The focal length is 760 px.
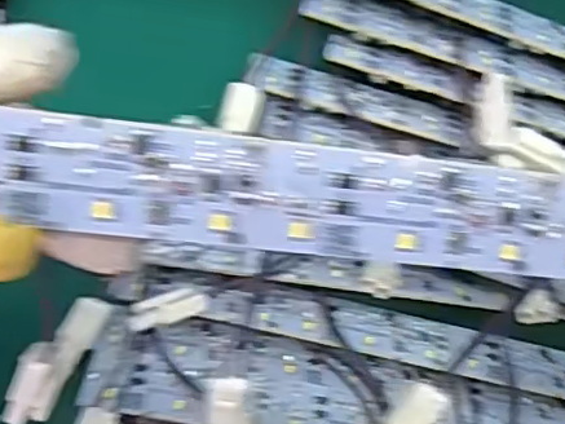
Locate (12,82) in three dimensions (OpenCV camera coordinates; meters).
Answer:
(-0.050, -0.024, 0.150)

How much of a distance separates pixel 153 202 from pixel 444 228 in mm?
62

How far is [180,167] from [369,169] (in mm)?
39

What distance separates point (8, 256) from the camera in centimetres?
15.2

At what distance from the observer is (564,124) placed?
29.4 cm

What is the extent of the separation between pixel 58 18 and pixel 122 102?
4.1 cm

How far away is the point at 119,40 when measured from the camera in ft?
1.10

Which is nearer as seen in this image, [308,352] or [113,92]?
[308,352]

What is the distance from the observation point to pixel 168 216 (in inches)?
6.32

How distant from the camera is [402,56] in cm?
30.0

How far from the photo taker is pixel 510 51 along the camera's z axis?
300 millimetres

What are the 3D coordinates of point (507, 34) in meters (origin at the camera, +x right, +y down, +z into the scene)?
(0.087, -0.069, 0.293)

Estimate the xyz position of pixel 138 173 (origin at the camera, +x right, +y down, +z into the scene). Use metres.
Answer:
(-0.028, -0.007, 0.157)

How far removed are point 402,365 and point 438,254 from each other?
0.440 feet

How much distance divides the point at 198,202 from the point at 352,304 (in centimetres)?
15.1

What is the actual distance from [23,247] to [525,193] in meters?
0.10

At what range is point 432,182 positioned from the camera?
16.1 centimetres

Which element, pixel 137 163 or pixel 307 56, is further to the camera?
pixel 307 56

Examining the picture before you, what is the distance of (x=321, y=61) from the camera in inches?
11.54

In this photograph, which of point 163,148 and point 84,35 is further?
point 84,35

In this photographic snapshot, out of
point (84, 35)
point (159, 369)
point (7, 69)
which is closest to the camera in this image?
point (7, 69)

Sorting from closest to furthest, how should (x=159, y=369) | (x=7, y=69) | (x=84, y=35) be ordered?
(x=7, y=69) < (x=159, y=369) < (x=84, y=35)

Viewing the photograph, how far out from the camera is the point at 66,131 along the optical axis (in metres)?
0.15
